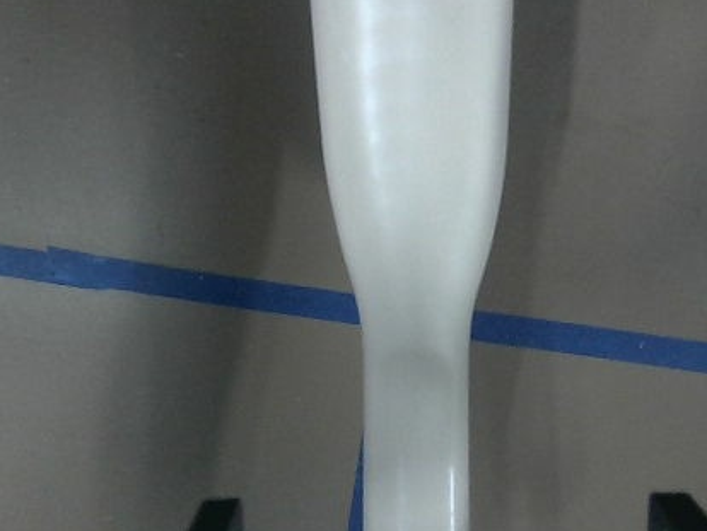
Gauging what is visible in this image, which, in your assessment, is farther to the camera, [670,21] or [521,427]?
[521,427]

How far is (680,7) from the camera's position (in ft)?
0.618

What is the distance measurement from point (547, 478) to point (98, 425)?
0.140m

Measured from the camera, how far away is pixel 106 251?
22.7 cm

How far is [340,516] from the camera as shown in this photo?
0.842 ft

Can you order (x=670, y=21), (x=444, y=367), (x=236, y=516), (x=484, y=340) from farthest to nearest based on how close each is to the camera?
(x=484, y=340)
(x=670, y=21)
(x=444, y=367)
(x=236, y=516)

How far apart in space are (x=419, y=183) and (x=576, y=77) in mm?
72

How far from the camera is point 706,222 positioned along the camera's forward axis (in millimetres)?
209

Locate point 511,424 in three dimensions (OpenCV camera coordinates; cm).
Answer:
(4.8, 4.8, 23.9)

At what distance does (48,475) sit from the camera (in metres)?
0.260

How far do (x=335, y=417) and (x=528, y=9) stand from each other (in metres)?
0.130

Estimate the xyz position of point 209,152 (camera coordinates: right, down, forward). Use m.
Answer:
(-0.039, -0.030, 0.213)

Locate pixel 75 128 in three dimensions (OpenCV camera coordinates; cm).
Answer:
(-7.4, -3.7, 21.4)

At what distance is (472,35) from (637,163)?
0.278 feet

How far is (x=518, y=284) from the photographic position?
22.1 cm

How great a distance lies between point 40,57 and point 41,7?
1.3 centimetres

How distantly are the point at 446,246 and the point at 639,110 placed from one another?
0.262ft

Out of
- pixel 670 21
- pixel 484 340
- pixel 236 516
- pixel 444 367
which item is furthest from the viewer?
pixel 484 340

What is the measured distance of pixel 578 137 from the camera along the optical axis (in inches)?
8.00

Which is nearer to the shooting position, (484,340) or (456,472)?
(456,472)

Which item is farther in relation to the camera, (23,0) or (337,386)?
(337,386)

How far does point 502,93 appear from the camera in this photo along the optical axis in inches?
5.89

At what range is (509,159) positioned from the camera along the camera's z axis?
0.679ft
